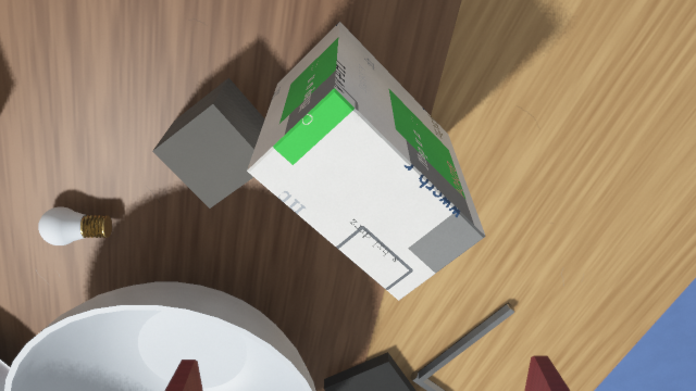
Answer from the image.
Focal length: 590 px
the hex key at (459, 348) camera depth: 0.355 m
deeper object, the cube at (213, 143) vs the spot at pixel (442, 295): The spot at pixel (442, 295)
distance from camera to the bowl at (159, 344): 0.357 m
